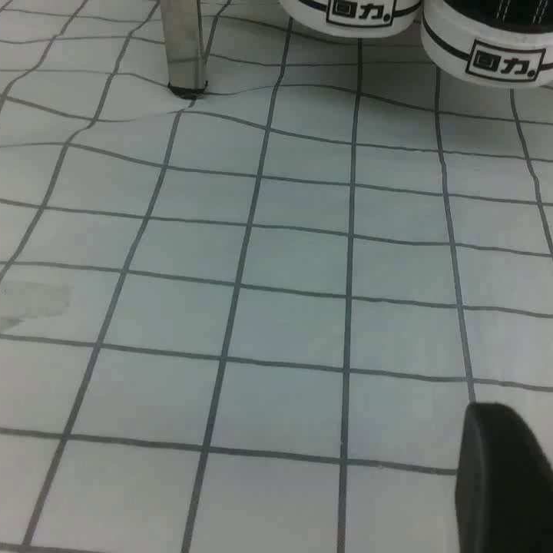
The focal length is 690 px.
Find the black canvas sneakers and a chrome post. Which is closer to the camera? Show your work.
Black canvas sneakers: at (500, 46), depth ≈ 32.4 cm
Chrome post: at (185, 46), depth ≈ 38.8 cm
Compare the depths: 32.4 < 38.8
Closer: black canvas sneakers
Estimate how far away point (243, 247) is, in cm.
31.3
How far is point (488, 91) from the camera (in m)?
0.439
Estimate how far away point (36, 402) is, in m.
0.245
